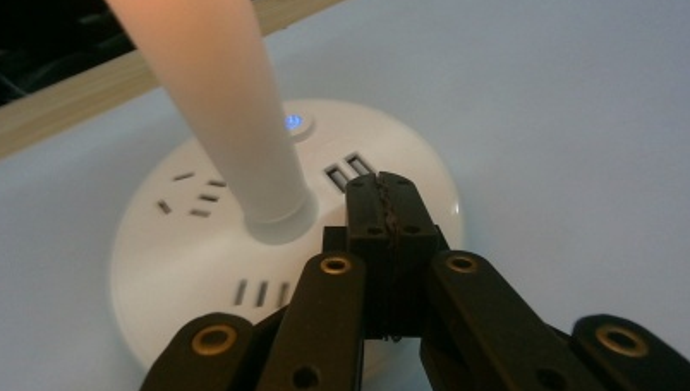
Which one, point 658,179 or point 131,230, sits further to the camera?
point 658,179

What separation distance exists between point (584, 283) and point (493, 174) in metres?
0.054

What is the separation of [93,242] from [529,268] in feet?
0.587

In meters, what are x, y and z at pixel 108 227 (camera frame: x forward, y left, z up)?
(0.166, 0.106, -0.014)

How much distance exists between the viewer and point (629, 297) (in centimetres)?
12.4

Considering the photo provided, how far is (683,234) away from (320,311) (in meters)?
0.146

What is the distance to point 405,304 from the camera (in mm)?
80

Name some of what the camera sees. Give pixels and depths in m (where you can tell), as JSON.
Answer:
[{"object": "small blue light", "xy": [294, 122]}, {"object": "round white socket hub", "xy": [191, 271], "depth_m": 0.113}]

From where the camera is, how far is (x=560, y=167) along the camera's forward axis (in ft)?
0.515

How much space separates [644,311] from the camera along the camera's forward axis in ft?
0.397

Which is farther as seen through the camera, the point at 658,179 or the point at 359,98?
the point at 359,98

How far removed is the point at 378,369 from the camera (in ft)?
0.275

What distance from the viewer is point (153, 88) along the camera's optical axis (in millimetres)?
245

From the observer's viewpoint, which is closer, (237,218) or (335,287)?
(335,287)

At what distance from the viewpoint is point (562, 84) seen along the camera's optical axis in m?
0.186

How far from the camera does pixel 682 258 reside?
0.130 m

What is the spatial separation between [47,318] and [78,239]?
35mm

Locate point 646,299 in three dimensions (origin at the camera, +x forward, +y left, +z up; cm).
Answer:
(12.3, -9.9, -3.4)
